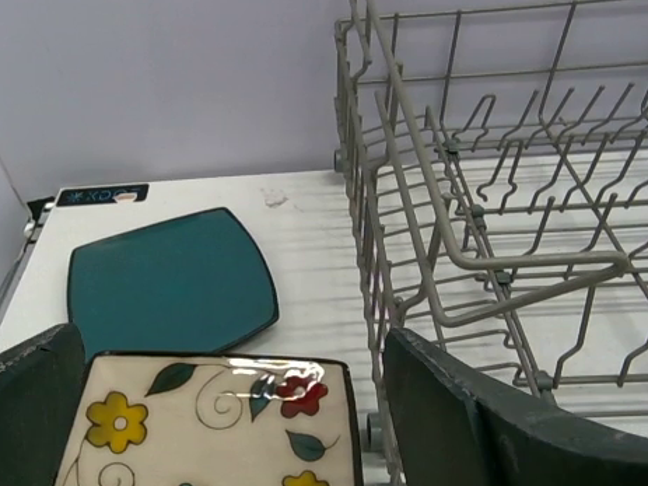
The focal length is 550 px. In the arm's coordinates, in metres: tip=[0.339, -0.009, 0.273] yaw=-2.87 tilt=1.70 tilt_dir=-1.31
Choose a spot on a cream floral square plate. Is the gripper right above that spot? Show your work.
Cream floral square plate: pixel (212, 482)
Going straight down, the gripper lands: below the image
Gap right in the image: about -0.042 m
Gap up in the image: about 0.080 m
Image right, in the arm's axes = (cos(yaw), sin(yaw)) = (cos(-2.87), sin(-2.87)) = (-0.963, -0.268)
Image up, in the arm's axes = (-sin(yaw), cos(yaw)) = (0.268, -0.963)
Move = gap right * image right + gap up * image up = -0.042 * (-0.963, -0.268) + 0.080 * (0.268, -0.963) = (0.062, -0.066) m
Goal = tip + move = (0.339, -0.009) + (0.062, -0.066) = (0.401, -0.075) m
Distance to move = sqrt(0.062^2 + (-0.066)^2) = 0.091 m
Lined up (within 0.02 m)? 0.091 >= 0.02, so no
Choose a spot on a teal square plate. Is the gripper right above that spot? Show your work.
Teal square plate: pixel (172, 283)
Going straight down, the gripper lands: below the image
Gap right in the image: about -0.090 m
Gap up in the image: about 0.273 m
Image right, in the arm's axes = (cos(yaw), sin(yaw)) = (cos(-2.87), sin(-2.87)) = (-0.963, -0.268)
Image up, in the arm's axes = (-sin(yaw), cos(yaw)) = (0.268, -0.963)
Move = gap right * image right + gap up * image up = -0.090 * (-0.963, -0.268) + 0.273 * (0.268, -0.963) = (0.160, -0.239) m
Goal = tip + move = (0.339, -0.009) + (0.160, -0.239) = (0.499, -0.248) m
Distance to move = sqrt(0.160^2 + (-0.239)^2) = 0.288 m
Lined up (within 0.02 m)? 0.288 >= 0.02, so no
